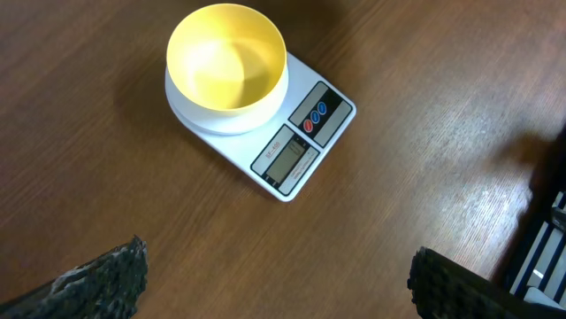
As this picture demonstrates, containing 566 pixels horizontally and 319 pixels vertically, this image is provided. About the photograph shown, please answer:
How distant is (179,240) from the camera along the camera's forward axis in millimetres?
326

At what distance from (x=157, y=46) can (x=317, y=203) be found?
0.953 ft

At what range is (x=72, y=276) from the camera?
0.068m

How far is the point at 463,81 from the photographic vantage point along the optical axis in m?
0.402

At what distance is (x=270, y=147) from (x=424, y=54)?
0.266 meters

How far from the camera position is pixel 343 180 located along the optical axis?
357mm

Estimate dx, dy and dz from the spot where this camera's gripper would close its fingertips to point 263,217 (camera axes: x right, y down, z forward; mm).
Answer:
(-22, 34, 244)

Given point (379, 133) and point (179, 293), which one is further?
point (379, 133)

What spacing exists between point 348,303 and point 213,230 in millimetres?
175

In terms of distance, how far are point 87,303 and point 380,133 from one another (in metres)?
0.359

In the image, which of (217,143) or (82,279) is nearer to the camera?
(82,279)

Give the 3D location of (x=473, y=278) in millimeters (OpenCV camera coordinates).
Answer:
(48, 30, 72)

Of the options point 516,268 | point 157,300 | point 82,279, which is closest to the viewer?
point 82,279

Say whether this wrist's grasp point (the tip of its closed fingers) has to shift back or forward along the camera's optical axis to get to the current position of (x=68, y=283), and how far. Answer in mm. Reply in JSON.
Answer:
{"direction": "back", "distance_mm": 30}

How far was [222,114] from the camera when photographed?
0.296 meters

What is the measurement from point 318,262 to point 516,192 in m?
0.279

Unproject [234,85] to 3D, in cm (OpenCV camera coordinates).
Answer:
(-5.6, -8.5, 32.9)

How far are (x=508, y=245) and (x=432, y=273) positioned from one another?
1.199ft

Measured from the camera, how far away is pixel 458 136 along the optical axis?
383 mm

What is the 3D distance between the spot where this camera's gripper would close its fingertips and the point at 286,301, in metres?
0.258

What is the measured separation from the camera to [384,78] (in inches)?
15.47

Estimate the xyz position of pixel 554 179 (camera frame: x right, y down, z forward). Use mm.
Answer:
(360, 26, 378)

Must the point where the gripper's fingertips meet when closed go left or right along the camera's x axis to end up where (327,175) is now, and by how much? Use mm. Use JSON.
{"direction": "right", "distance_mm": 55}

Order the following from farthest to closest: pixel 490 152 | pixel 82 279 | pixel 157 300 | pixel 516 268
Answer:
pixel 490 152, pixel 516 268, pixel 157 300, pixel 82 279

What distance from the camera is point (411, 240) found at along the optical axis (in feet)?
1.139

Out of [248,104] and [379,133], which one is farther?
[379,133]

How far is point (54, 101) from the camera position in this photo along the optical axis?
0.351 m
